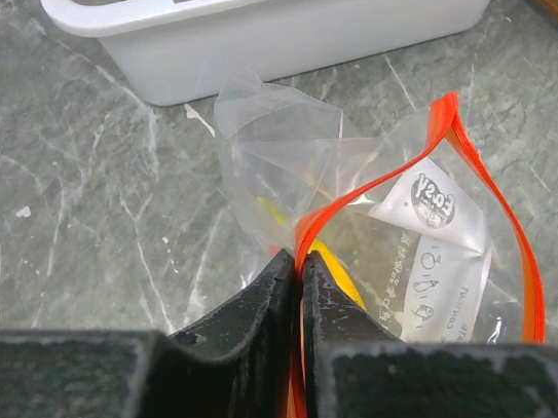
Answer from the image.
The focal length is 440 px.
Can you tell how far the point at (416, 63) is from the camera in cm? Leave out the unit.

45.9

In the actual world, the point at (153, 184) is how far from the point at (158, 134) in cm? Leave out the unit.

5.5

Let me check the distance from the point at (191, 273) to the point at (416, 63). Give it in cm. Leave out the unit.

31.3

Please report the distance between the lens and the point at (158, 134). Give it in cm. Leave out the unit.

44.5

In the actual world, the point at (433, 89) is how far from the point at (67, 159) in cm? Leave out the unit.

36.8

Camera distance of the point at (191, 273) in cm? Leave out the unit.

38.7

What's the camera depth reading for the point at (67, 159) in cm? Leave out the unit.

44.1

Let me know the depth of the point at (433, 89). Give it in cm. Leave out the unit.

44.4

